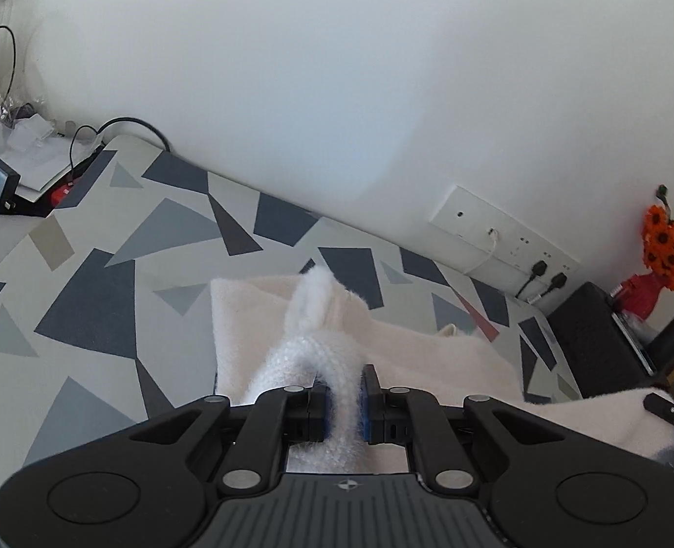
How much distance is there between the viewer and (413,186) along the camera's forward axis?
0.611m

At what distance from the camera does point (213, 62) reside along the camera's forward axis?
456 mm

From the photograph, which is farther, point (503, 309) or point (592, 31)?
point (503, 309)

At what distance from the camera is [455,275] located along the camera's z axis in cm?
70.6

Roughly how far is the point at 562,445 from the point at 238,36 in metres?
0.569

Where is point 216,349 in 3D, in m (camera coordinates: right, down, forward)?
(-0.114, 0.070, 0.325)

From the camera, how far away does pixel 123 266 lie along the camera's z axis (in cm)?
35.8

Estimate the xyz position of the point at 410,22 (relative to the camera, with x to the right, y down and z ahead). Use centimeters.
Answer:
(10.5, -36.9, 43.2)

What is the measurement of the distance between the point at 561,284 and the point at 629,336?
222mm

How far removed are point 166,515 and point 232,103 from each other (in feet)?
1.848

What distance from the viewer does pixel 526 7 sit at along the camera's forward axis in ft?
1.296

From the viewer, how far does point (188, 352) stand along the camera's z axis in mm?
326

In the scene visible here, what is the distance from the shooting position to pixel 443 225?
0.661 metres

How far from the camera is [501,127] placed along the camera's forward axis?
539mm

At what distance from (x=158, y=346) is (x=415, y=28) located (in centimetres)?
53.1

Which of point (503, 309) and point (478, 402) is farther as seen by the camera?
point (503, 309)

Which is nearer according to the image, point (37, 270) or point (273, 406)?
point (273, 406)
